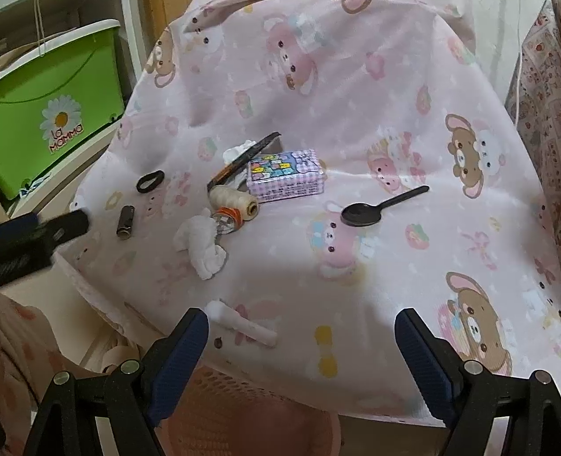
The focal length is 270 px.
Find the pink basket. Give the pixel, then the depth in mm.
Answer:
[249,438], 426 mm

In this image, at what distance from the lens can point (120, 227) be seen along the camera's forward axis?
253mm

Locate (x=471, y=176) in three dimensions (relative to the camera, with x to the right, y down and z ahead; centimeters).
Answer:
(21.4, -6.1, 24.8)

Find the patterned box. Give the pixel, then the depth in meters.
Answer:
(287, 176), 0.253 meters

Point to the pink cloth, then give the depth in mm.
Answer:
(346, 94), 236 mm

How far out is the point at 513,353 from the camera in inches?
4.67

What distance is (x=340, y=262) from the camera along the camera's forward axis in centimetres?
20.4

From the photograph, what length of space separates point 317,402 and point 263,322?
2.55 inches

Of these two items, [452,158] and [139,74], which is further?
[139,74]

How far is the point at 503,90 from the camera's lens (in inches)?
11.26

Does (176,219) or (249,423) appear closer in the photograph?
(176,219)

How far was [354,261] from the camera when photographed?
0.665 feet

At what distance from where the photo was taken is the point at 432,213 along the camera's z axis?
9.17 inches

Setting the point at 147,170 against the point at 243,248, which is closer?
the point at 243,248

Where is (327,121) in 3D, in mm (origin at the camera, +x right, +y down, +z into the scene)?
(47, -111, 262)

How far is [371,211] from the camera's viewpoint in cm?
23.3

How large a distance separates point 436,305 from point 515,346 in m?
0.073

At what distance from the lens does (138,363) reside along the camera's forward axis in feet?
0.233

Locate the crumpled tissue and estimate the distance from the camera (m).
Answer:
[203, 244], 0.209 m

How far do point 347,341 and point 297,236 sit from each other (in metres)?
0.102

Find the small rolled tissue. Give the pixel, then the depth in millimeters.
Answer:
(243, 323), 171 millimeters

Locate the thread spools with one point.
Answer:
(234, 204)

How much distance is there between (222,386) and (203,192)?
327 millimetres
